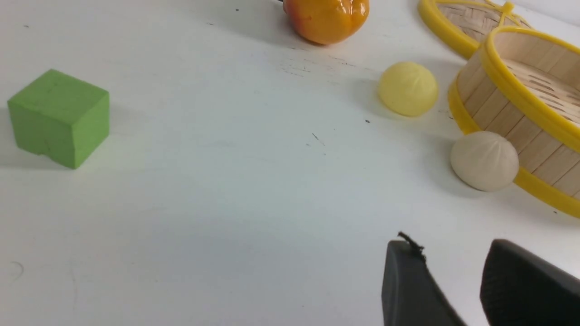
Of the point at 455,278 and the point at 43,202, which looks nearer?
the point at 43,202

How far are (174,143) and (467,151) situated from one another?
0.753ft

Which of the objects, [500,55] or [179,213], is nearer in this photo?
[179,213]

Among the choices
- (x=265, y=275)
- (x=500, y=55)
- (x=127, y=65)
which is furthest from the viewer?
(x=500, y=55)

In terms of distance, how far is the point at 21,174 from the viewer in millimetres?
223

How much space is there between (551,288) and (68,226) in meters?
0.210

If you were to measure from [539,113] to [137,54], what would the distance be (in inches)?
12.80

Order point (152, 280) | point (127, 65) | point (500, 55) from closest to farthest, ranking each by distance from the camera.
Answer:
point (152, 280), point (127, 65), point (500, 55)

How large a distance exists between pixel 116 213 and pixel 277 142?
4.87 inches

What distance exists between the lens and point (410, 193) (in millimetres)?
311

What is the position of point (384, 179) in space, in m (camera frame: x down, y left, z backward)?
(0.009, -0.070, -0.312)

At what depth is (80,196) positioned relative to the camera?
22.4 cm

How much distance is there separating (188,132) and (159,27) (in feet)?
0.419

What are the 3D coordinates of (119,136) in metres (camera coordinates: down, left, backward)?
(-0.020, 0.110, -0.261)

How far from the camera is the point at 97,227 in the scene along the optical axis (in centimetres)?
21.6

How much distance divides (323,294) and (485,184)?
0.183m

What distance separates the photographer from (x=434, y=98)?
0.373 m

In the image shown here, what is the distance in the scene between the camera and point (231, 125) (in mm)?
300

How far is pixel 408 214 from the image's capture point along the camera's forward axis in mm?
295

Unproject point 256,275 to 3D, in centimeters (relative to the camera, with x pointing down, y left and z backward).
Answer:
(5.9, 2.0, -22.5)

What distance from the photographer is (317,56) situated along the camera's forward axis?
0.405 m

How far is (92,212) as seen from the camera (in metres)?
0.220
